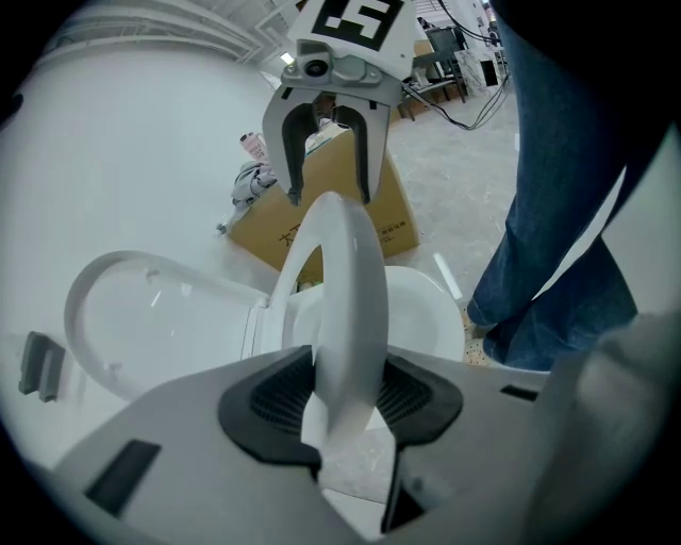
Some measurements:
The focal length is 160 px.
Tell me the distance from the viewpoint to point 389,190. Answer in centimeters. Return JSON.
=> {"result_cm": 55.6}
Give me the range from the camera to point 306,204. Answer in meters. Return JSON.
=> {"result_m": 0.595}
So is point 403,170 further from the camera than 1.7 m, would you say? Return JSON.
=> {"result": false}
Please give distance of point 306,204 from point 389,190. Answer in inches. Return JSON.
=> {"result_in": 12.8}
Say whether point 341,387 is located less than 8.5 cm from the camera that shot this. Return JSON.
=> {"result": true}
